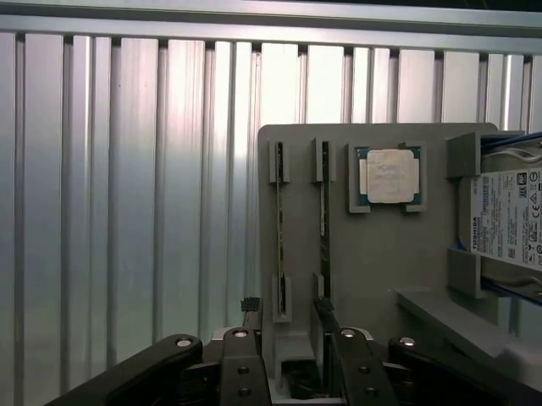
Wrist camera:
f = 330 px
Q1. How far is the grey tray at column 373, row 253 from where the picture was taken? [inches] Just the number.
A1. 11.1

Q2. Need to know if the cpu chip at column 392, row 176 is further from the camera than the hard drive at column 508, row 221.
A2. yep

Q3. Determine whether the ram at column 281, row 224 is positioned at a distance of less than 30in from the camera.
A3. yep

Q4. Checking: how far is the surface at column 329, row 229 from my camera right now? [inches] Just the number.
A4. 10.3

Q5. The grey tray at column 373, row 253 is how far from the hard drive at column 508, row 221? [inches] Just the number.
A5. 3.9

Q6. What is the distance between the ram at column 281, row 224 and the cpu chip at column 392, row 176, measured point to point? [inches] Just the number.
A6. 3.8

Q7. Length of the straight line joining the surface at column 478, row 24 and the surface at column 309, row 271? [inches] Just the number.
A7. 10.3

